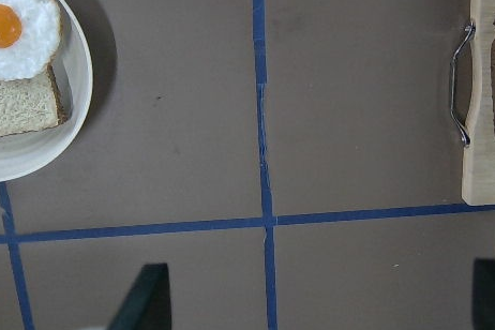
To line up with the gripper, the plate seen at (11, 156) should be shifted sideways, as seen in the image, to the right.
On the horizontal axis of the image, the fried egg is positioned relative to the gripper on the left.
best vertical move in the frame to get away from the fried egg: down
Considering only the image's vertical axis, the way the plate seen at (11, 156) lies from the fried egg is down.
